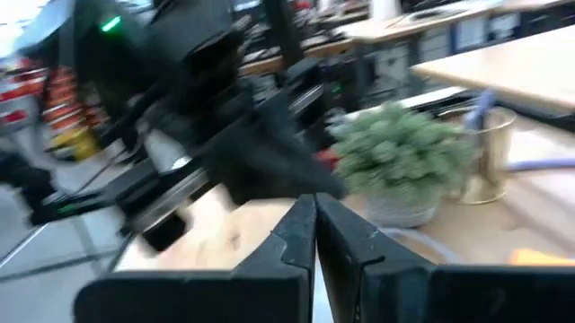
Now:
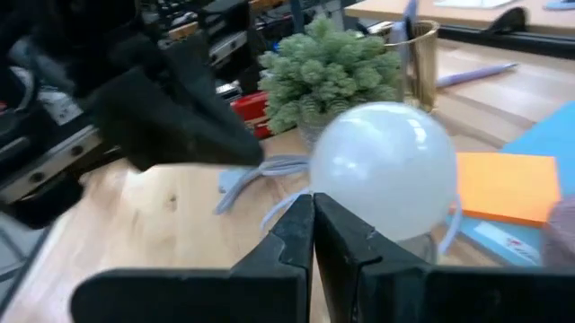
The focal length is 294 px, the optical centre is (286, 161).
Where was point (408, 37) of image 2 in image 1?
[480, 127]
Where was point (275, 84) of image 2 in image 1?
[346, 155]
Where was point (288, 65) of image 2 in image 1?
[361, 141]
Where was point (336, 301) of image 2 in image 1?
on the gripper
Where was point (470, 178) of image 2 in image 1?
hidden
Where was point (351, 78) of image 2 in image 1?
[423, 161]
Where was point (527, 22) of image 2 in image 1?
out of view
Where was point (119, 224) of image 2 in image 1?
[185, 252]
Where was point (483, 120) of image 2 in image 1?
[557, 216]
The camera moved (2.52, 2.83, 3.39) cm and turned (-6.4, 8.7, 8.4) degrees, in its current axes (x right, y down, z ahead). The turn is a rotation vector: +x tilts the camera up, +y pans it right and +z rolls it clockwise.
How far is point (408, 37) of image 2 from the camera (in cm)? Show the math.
In image 1: (480, 127)
Lens distortion: small
Without the rotation = (480, 127) rotated by (6.4, -8.7, -8.4) degrees = (416, 74)
Shift in y = 74 - 37 = 37 px
Pixels from centre = 74 - 161 = -87 px
Depth = (focal length × move down - pixels from centre × move ahead) / shift = (294 × 2.83 - (-87) × 3.39) / 37 = (832.02 - (-294.93)) / 37 = 1126.95 / 37 = 30.5 cm
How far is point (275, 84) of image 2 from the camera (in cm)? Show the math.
In image 1: (346, 155)
Lens distortion: small
Without the rotation = (346, 155) rotated by (6.4, -8.7, -8.4) degrees = (297, 117)
Shift in y = 117 - 84 = 33 px
Pixels from centre = 117 - 161 = -44 px
Depth = (focal length × move down - pixels from centre × move ahead) / shift = (294 × 2.83 - (-44) × 3.39) / 33 = (832.02 - (-149.16)) / 33 = 981.18 / 33 = 29.7 cm
